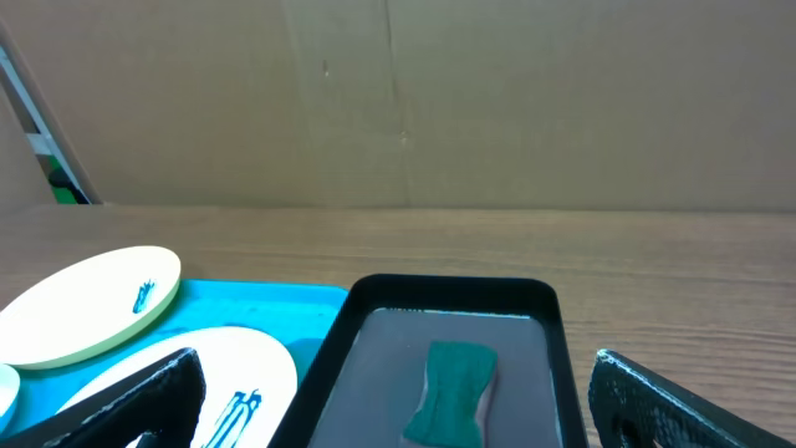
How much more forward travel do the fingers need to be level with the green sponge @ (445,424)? approximately 10.8cm
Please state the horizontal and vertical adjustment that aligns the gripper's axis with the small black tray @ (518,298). 11.3cm right / 14.8cm down
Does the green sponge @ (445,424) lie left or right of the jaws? right
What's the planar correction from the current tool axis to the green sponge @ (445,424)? 3.2cm right / 15.3cm down
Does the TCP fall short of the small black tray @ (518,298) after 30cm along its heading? no
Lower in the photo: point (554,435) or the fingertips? point (554,435)
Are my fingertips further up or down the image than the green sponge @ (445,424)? up
